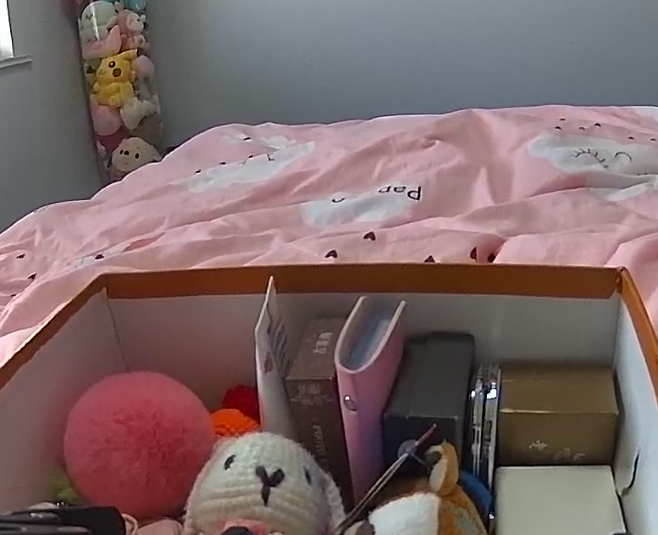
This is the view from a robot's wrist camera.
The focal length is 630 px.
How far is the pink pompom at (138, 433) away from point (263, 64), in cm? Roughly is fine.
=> Close to 213 cm.
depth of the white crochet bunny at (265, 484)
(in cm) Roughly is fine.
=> Looks like 24 cm.
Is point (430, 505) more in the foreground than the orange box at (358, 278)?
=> Yep.
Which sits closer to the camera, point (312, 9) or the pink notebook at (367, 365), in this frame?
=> The pink notebook at (367, 365) is in front.
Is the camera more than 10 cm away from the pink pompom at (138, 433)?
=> Yep.
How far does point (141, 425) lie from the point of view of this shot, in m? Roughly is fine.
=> Looks like 0.31 m.
